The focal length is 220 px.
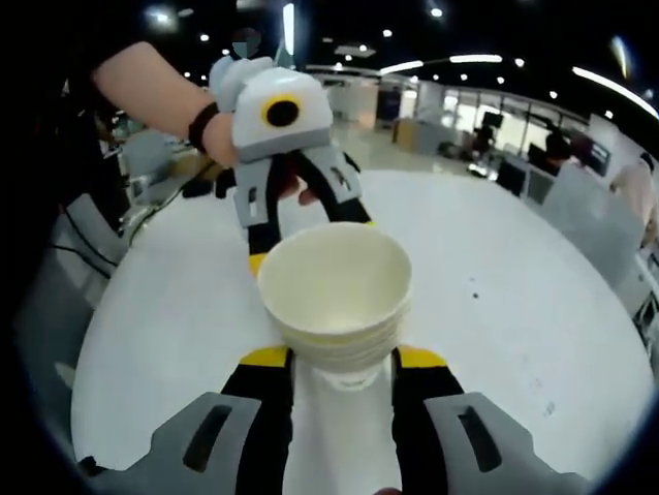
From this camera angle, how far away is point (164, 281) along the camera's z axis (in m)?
0.250

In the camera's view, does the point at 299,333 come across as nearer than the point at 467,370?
Yes

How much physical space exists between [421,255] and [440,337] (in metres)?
0.142

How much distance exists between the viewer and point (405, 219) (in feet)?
1.309

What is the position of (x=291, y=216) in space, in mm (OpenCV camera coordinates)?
(-69, -56, 394)

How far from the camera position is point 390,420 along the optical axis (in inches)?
5.32

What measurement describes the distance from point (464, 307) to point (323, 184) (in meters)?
0.222

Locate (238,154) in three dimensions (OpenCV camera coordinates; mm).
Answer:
(-74, -75, 155)

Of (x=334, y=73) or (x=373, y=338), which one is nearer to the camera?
(x=373, y=338)

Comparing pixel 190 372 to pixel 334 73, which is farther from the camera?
pixel 334 73

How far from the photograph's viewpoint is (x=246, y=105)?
120 millimetres

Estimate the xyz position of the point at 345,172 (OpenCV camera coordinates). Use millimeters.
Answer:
(12, -59, 165)

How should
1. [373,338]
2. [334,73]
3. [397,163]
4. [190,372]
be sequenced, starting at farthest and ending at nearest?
[334,73]
[397,163]
[190,372]
[373,338]

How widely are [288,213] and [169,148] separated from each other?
1.552 meters

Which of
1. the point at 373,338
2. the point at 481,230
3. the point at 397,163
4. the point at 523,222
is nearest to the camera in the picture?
the point at 373,338

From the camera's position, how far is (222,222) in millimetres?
377

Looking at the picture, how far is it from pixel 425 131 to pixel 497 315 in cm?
472.8

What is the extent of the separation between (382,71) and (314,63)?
182.1 centimetres

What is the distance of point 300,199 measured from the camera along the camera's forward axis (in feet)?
0.664

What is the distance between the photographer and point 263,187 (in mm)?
159

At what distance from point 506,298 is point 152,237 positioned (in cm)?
63.5

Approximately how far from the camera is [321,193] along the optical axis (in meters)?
0.169

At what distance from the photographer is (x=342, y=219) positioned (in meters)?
0.153
